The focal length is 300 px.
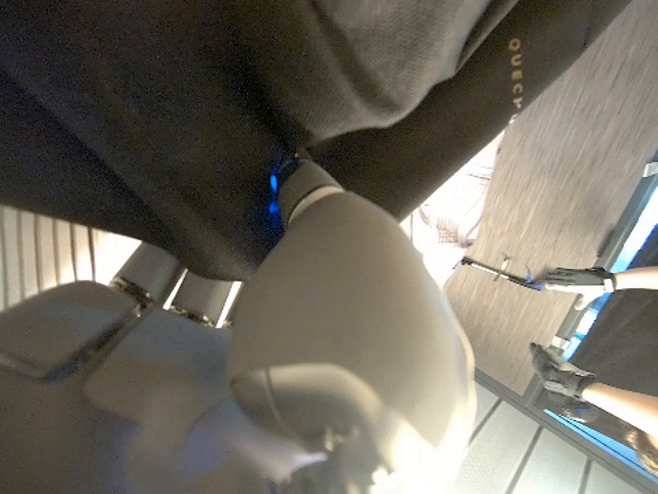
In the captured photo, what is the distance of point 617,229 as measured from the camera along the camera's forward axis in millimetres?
1801

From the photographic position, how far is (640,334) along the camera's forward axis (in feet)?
5.755

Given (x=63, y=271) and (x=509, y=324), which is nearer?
(x=63, y=271)

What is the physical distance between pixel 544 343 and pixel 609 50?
4.749 ft

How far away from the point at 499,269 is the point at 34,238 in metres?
2.301

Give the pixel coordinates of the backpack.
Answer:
(193, 110)

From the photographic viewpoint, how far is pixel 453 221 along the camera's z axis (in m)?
0.950

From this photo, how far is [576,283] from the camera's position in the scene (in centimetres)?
174.0

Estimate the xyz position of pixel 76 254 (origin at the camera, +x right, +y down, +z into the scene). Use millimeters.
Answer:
(-225, 6, 238)

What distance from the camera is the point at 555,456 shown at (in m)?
1.826

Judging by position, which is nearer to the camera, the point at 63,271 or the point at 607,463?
the point at 63,271

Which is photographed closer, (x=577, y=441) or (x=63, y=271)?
(x=63, y=271)

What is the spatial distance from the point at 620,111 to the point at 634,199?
404mm

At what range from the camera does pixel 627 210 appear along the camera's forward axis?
5.833ft

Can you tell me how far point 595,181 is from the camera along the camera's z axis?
183.8cm

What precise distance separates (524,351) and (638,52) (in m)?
1.511

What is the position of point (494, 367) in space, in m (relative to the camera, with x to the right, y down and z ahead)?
(1.069, 0.739, 2.199)

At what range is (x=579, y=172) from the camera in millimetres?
1872
